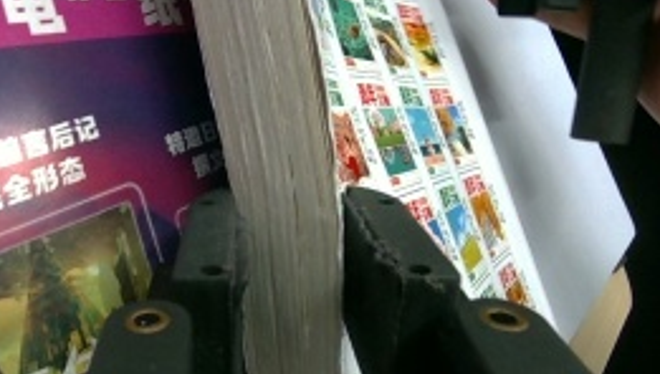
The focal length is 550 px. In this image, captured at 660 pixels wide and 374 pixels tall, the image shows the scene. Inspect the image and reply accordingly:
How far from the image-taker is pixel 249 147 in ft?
0.31

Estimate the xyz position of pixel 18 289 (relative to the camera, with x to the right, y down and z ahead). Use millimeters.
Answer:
(-50, 17, 81)

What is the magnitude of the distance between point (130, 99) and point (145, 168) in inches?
0.59

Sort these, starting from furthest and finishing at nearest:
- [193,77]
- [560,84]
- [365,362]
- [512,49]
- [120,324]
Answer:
[560,84]
[512,49]
[193,77]
[365,362]
[120,324]

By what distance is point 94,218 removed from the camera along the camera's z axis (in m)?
0.10

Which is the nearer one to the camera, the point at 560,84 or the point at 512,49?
the point at 512,49

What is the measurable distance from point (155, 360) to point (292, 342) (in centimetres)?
3.7

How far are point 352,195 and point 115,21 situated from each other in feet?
0.21

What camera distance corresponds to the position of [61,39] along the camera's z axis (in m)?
0.10

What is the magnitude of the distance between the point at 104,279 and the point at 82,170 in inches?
0.81

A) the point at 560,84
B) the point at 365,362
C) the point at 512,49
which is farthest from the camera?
the point at 560,84

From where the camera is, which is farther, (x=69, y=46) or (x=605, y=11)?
(x=605, y=11)

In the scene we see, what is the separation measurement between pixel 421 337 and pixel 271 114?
0.04m

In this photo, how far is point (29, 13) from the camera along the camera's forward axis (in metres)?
0.10

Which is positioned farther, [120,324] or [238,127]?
[238,127]

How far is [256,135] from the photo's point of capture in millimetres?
95

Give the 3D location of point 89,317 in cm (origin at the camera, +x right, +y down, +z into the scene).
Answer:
(-4.1, 2.3, 8.9)

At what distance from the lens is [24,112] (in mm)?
91

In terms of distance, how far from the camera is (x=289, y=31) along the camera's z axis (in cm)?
9.4

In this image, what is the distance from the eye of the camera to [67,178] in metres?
0.09

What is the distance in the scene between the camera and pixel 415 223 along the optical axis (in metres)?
0.09

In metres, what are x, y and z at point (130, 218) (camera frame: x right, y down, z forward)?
(-0.038, 0.006, 0.101)
